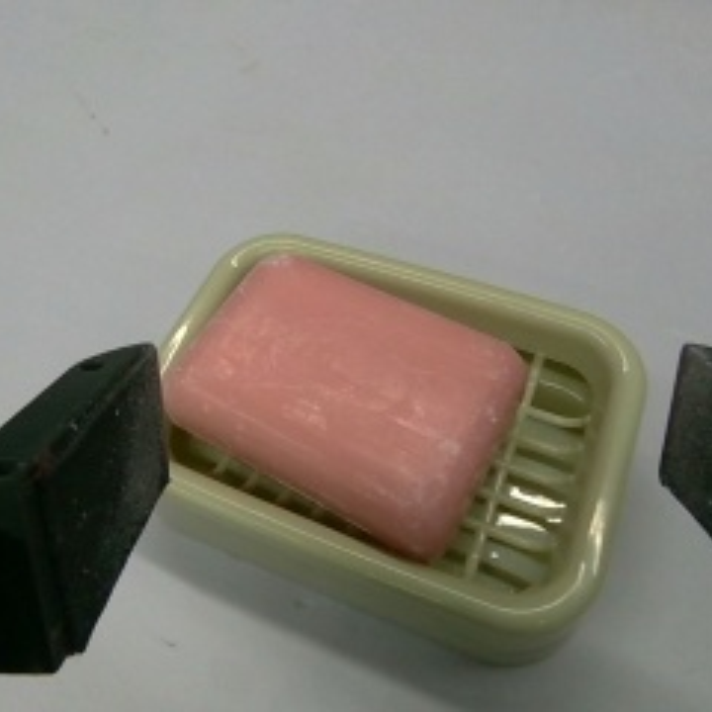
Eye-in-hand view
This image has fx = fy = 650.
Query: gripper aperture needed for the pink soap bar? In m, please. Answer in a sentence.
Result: My estimate is 0.051 m.
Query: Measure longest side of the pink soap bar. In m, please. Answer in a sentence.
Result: My estimate is 0.075 m.
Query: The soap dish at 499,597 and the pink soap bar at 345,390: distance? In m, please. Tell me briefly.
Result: About 0.055 m, straight-line.
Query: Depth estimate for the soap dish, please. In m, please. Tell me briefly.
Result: 0.134 m.
